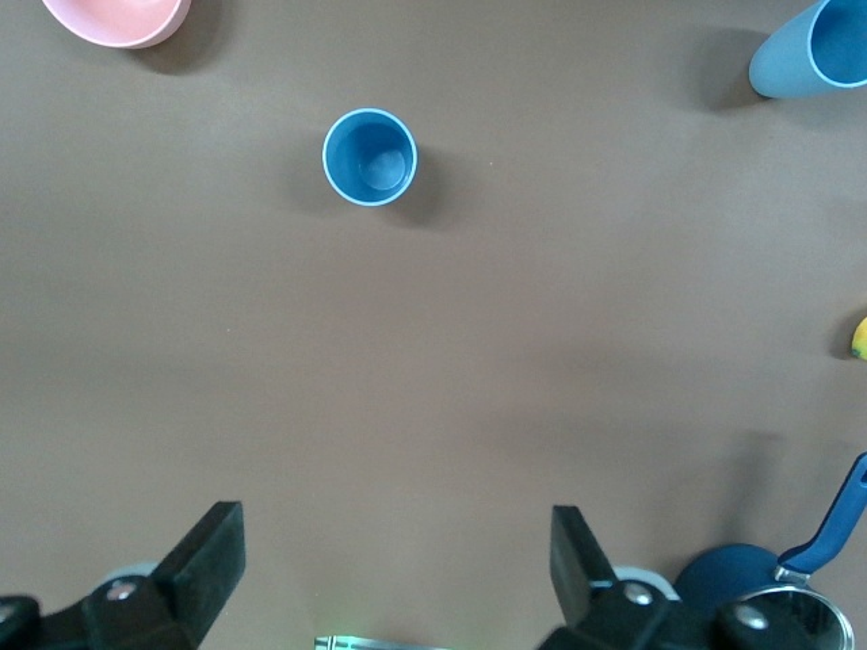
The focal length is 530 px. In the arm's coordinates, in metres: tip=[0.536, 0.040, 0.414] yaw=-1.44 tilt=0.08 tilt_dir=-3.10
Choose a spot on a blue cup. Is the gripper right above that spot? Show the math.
Blue cup: at (369, 149)
Spot straight below the gripper: (425, 305)
Offset right in the picture ≈ -0.054 m
Offset up in the picture ≈ 0.163 m
Picture right, in the arm's axes = (cos(yaw), sin(yaw)) = (cos(-1.44), sin(-1.44)) = (0.130, -0.991)
Picture up, in the arm's axes = (-sin(yaw), cos(yaw)) = (0.991, 0.130)
Move = offset right × picture right + offset up × picture up = -0.054 × (0.130, -0.991) + 0.163 × (0.991, 0.130) = (0.155, 0.075) m
Goal = tip + move = (0.536, 0.040) + (0.155, 0.075) = (0.691, 0.115) m
Length of the move = √(0.155² + 0.075²) = 0.172 m
Lined up (within 0.02 m)? 0.172 ≥ 0.02, so no
